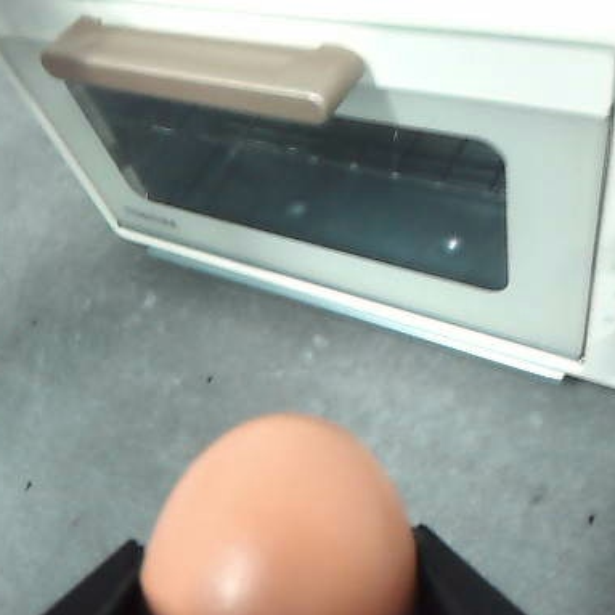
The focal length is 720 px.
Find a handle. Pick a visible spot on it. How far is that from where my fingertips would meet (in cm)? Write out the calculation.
Where the fingertips would meet: at (278, 557), depth ≈ 12.3 cm
Handle: at (257, 79), depth ≈ 25.1 cm
Ahead = object depth - fingertip depth = 25.1 - 12.3 = 12.8 cm
Right of the fingertips ≈ -0.6 cm
Down from the fingertips ≈ -13.5 cm
Distance = √(ahead² + right² + down²) = √(12.8² + (-0.6)² + (-13.5)²) = 18.6 cm
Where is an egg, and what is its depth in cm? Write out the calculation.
Position in the image: (280, 574)
Opposite edges: (143, 592), (415, 592)
Size in the image = 415 - 143 = 272 px
Actual size ≈ 3.8 cm
Distance from the camera = focal length × actual size / size in the image = 720 × 3.8 / 272 = 10.1 cm
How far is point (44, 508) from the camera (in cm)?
41.4
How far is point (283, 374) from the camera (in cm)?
41.5
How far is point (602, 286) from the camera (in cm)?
27.7
